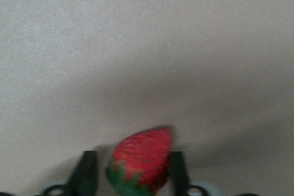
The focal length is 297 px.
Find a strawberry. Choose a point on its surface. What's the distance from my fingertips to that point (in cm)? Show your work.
Where the fingertips would meet: pixel (131, 168), depth ≈ 16.4 cm
Strawberry: pixel (142, 164), depth ≈ 14.1 cm
Forward = object depth - fingertip depth = 14.1 - 16.4 = -2.3 cm
Right of the fingertips ≈ 0.6 cm
Down from the fingertips ≈ -1.1 cm
Distance = sqrt(forward^2 + right^2 + down^2) = sqrt((-2.3)^2 + 0.6^2 + (-1.1)^2) = 2.6 cm
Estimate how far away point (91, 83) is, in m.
0.166
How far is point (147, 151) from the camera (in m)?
0.147
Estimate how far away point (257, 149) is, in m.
0.173
